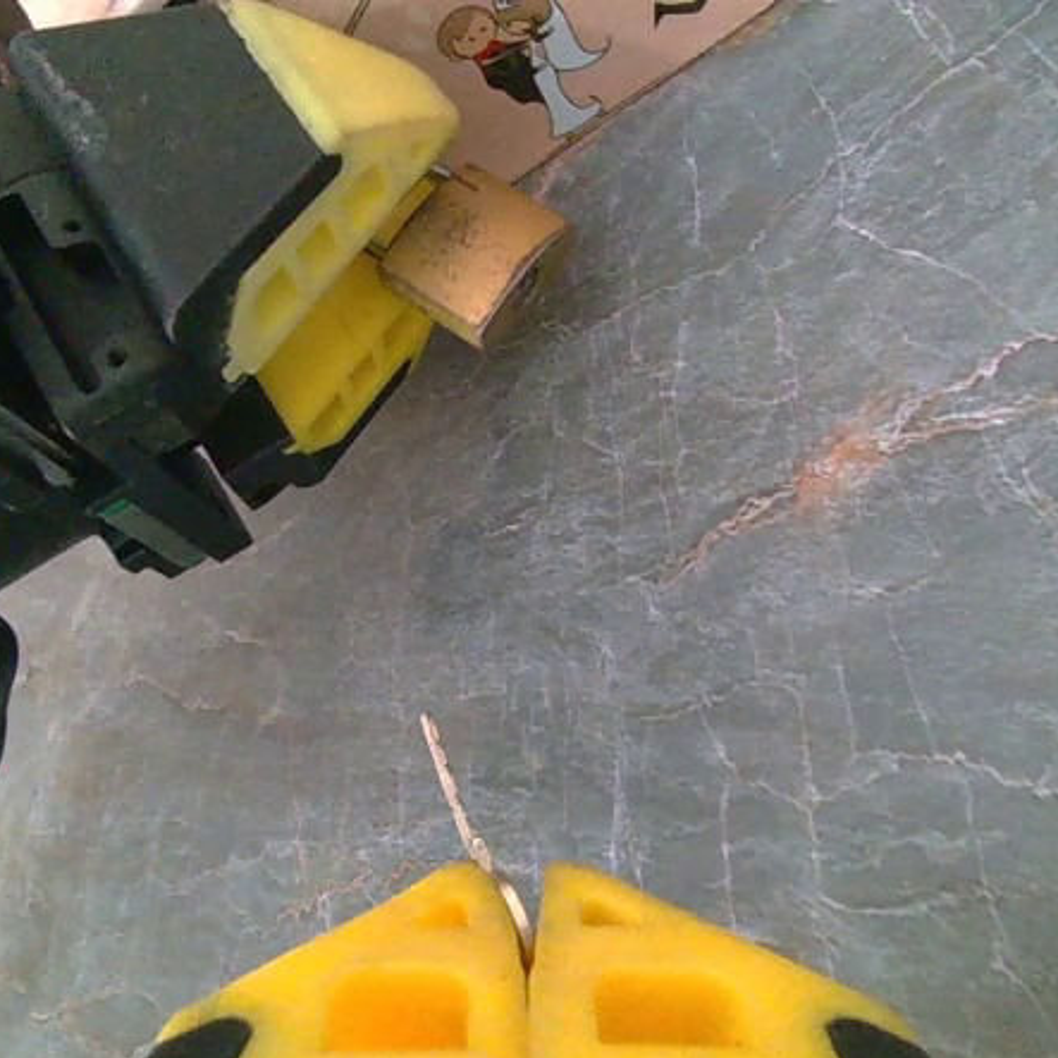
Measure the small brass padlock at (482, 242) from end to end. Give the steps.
Physical span ≈ 3.0 cm
Edge pixels: (430, 314), (520, 191)
Span in the image = √((520 − 430)² + (314 − 191)²) = 152 px
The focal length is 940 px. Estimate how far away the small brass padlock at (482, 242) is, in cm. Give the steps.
Distance from the camera = focal length × physical span / span in the image = 940 × 3.0 / 152 = 18.6 cm
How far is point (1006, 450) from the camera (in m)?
0.127
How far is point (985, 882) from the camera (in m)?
0.114
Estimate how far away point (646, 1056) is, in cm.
6.0
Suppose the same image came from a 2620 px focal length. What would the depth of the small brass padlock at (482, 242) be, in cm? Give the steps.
Distance from the camera = focal length × physical span / span in the image = 2620 × 3.0 / 152 = 51.7 cm
